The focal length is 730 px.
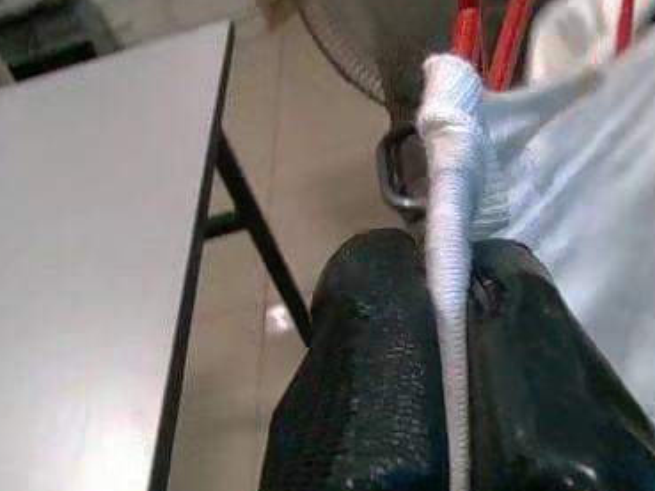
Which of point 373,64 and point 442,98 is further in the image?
point 373,64

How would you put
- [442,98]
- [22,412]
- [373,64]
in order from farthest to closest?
[373,64] → [22,412] → [442,98]

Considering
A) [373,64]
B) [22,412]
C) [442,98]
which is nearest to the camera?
[442,98]

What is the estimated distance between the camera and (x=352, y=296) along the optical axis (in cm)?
7.8

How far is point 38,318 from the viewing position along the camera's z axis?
0.500 meters

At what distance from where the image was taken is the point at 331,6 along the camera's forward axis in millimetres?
853

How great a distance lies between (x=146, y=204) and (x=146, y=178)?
0.149ft

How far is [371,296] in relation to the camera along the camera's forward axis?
0.076 metres

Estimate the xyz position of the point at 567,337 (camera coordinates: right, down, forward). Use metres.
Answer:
(0.023, 0.009, 0.069)

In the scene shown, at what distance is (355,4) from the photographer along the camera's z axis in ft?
2.779

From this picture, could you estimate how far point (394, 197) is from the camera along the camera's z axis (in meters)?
0.932

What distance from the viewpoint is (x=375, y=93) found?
36.52 inches

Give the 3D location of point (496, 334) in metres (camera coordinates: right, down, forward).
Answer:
(0.017, 0.009, 0.070)

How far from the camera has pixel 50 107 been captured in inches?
32.91

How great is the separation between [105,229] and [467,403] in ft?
1.727

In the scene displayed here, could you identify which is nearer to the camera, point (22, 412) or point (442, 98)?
point (442, 98)

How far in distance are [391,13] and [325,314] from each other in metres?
0.827

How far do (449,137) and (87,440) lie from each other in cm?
36.5

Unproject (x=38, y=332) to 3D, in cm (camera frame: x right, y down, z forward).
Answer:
(-18.8, 5.7, 48.8)

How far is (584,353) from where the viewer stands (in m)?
0.068

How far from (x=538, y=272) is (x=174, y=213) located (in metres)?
0.494

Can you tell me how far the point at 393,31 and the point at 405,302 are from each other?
841mm
